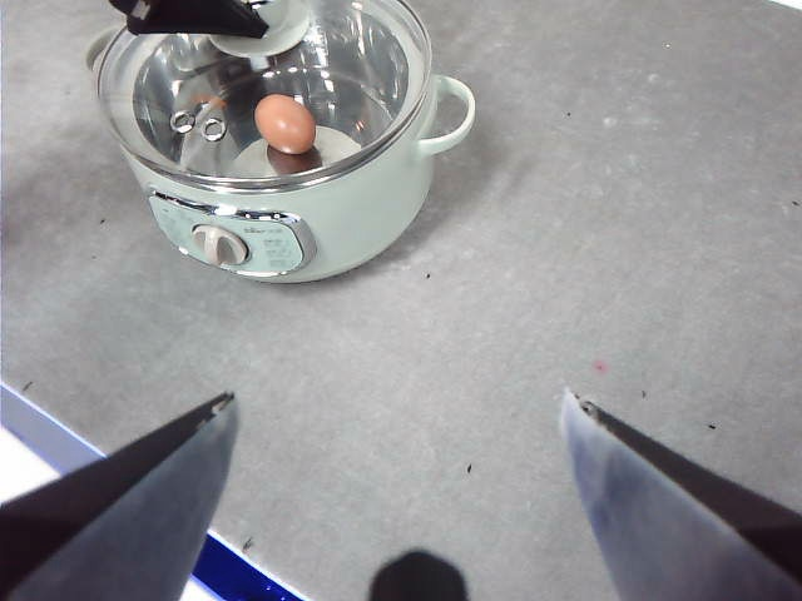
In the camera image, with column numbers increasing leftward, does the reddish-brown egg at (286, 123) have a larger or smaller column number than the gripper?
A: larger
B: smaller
A
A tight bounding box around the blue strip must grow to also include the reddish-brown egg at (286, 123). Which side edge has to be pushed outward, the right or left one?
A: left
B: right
B
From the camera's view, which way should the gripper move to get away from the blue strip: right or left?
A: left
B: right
B
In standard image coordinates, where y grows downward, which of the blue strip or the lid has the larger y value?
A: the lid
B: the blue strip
B
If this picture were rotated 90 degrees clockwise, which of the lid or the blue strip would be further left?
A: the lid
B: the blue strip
B
